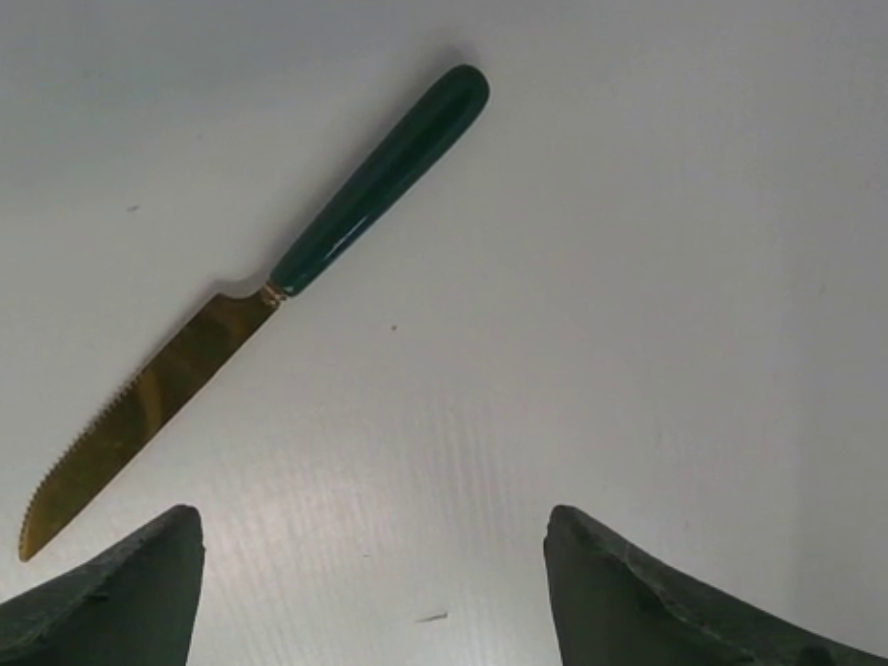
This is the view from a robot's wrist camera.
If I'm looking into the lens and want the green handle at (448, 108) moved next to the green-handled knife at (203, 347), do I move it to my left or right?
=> right
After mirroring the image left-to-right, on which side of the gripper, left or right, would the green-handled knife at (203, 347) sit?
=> right
